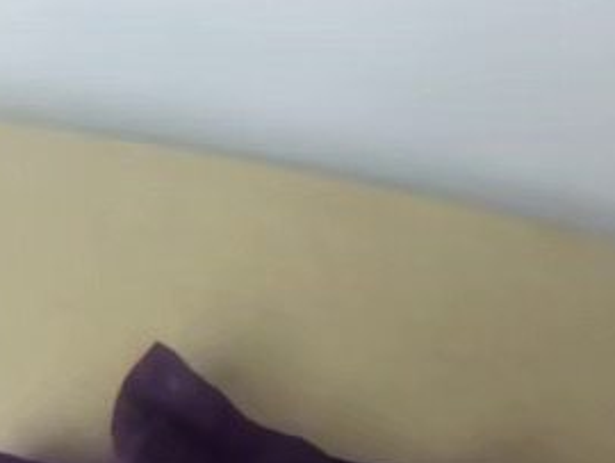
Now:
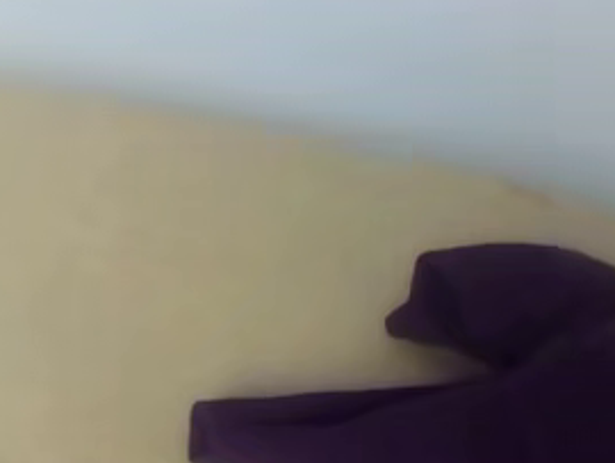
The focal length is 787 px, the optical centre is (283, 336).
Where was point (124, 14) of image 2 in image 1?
[151, 49]
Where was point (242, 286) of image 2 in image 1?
[274, 337]
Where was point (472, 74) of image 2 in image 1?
[496, 109]
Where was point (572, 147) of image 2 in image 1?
[593, 180]
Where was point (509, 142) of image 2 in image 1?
[531, 176]
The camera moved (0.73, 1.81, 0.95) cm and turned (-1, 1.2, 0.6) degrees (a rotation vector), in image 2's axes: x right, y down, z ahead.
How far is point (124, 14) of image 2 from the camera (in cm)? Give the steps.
Same point in image 1: (151, 49)
Lens distortion: too large to triangulate
Estimated depth ≈ 62.2 cm
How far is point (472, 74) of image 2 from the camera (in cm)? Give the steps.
Same point in image 1: (496, 109)
Lens distortion: too large to triangulate
Estimated depth ≈ 70.5 cm
